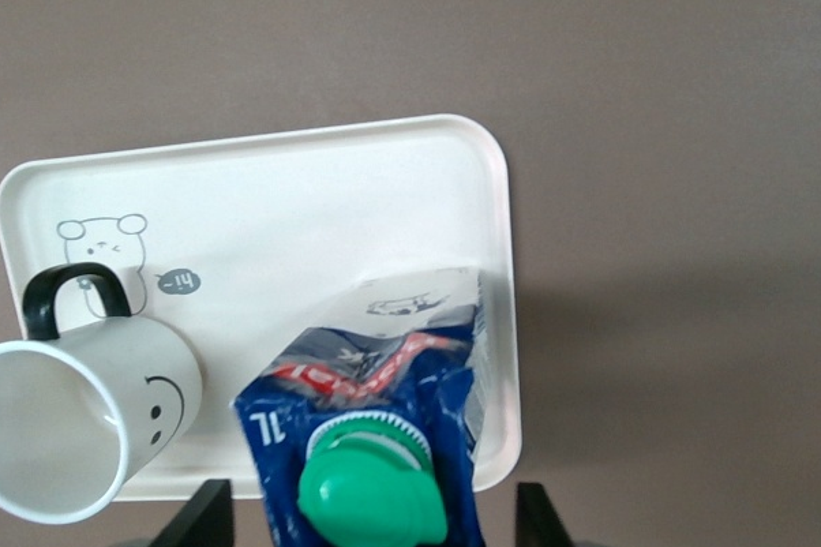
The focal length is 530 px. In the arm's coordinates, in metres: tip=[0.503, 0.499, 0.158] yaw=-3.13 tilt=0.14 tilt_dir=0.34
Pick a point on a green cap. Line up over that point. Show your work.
Green cap: at (370, 495)
Where the gripper would land: (379, 499)
Offset right in the image ~ 0.007 m
Offset up in the image ~ 0.025 m
Image right, in the arm's axes = (cos(yaw), sin(yaw)) = (cos(-3.13), sin(-3.13)) = (-1.000, -0.012)
Image up, in the arm's axes = (-sin(yaw), cos(yaw)) = (0.012, -1.000)
Move = offset right * image right + offset up * image up = 0.007 * (-1.000, -0.012) + 0.025 * (0.012, -1.000) = (-0.007, -0.025) m
Goal = tip + move = (0.503, 0.499) + (-0.007, -0.025) = (0.496, 0.474) m
Length of the move = sqrt((-0.007)**2 + (-0.025)**2) = 0.026 m
Lined up before moving (within 0.02 m)? 0.026 >= 0.02, so no
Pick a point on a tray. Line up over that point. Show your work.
Tray: at (229, 238)
Where the gripper would land: (379, 499)
Offset right in the image ~ -0.118 m
Offset up in the image ~ 0.077 m
Image right, in the arm's axes = (cos(yaw), sin(yaw)) = (cos(-3.13), sin(-3.13)) = (-1.000, -0.012)
Image up, in the arm's axes = (-sin(yaw), cos(yaw)) = (0.012, -1.000)
Move = offset right * image right + offset up * image up = -0.118 * (-1.000, -0.012) + 0.077 * (0.012, -1.000) = (0.119, -0.076) m
Goal = tip + move = (0.503, 0.499) + (0.119, -0.076) = (0.622, 0.423) m
Length of the move = sqrt(0.119**2 + (-0.076)**2) = 0.141 m
Lined up before moving (within 0.02 m)? 0.141 >= 0.02, so no
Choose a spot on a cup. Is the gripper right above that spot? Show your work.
Cup: at (78, 407)
Where the gripper would land: (379, 499)
Offset right in the image ~ -0.214 m
Offset up in the image ~ -0.025 m (measured in the arm's xy plane; from this camera angle, the point appears above the landing spot)
Image right, in the arm's axes = (cos(yaw), sin(yaw)) = (cos(-3.13), sin(-3.13)) = (-1.000, -0.012)
Image up, in the arm's axes = (-sin(yaw), cos(yaw)) = (0.012, -1.000)
Move = offset right * image right + offset up * image up = -0.214 * (-1.000, -0.012) + (-0.025) * (0.012, -1.000) = (0.214, 0.028) m
Goal = tip + move = (0.503, 0.499) + (0.214, 0.028) = (0.717, 0.527) m
Length of the move = sqrt(0.214**2 + 0.028**2) = 0.216 m
Lined up (within 0.02 m)? 0.216 >= 0.02, so no
